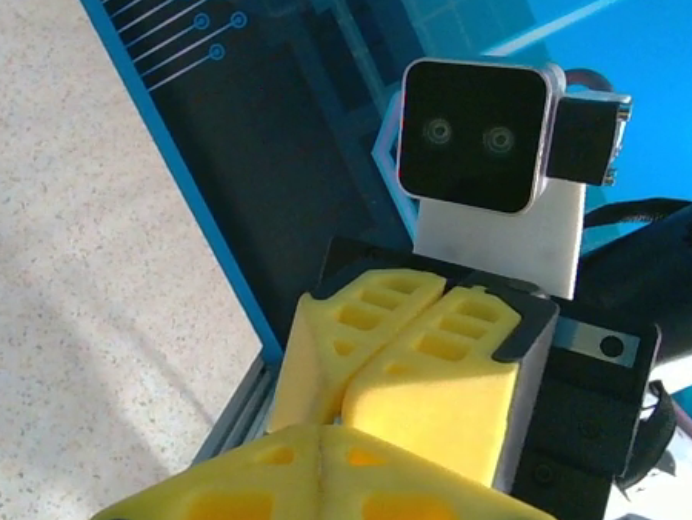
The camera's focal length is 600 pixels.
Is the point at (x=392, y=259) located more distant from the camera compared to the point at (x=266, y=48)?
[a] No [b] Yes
a
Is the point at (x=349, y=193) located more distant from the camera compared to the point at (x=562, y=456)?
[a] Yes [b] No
a
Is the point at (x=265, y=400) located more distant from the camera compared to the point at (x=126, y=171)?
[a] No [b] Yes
b
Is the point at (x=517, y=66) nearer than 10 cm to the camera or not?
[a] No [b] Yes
a
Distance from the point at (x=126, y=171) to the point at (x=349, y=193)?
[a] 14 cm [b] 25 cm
b
